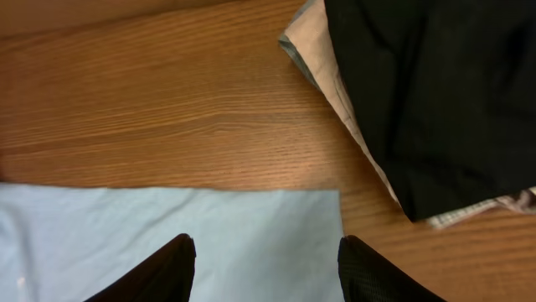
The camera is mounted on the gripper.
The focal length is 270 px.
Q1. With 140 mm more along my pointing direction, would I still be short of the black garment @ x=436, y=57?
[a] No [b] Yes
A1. [a]

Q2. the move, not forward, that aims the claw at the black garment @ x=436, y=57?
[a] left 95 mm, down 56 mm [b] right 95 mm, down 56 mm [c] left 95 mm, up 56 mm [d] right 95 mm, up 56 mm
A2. [d]

